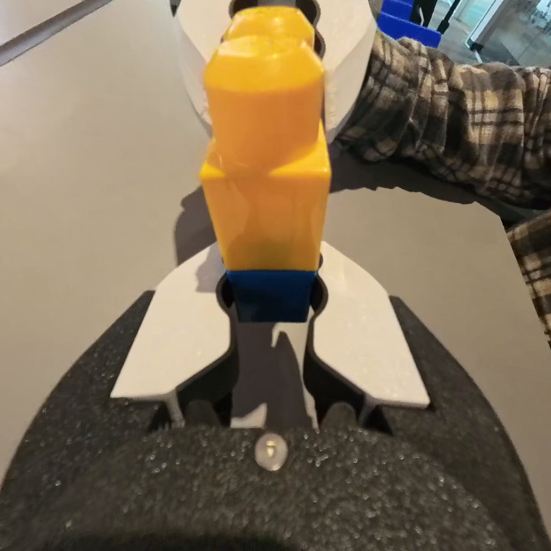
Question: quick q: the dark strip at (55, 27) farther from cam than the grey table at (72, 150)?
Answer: yes

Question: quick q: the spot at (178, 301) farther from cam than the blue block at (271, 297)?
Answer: no

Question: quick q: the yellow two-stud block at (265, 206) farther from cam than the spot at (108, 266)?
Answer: no

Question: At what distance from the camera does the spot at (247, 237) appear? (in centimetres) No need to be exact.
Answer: roughly 8 centimetres

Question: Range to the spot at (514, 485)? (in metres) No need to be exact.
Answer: roughly 0.05 metres

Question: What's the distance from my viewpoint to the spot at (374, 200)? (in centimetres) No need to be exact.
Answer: roughly 30 centimetres

